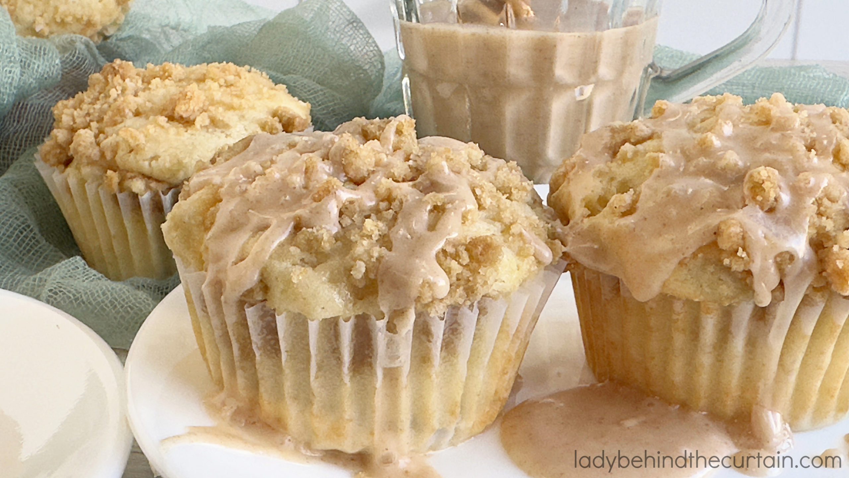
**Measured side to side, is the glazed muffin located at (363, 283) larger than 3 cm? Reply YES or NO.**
YES

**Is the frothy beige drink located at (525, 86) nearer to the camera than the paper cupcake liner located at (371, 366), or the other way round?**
paper cupcake liner

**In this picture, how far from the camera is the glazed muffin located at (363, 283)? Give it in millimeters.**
215

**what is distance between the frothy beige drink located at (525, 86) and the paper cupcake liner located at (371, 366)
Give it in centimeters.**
13.0

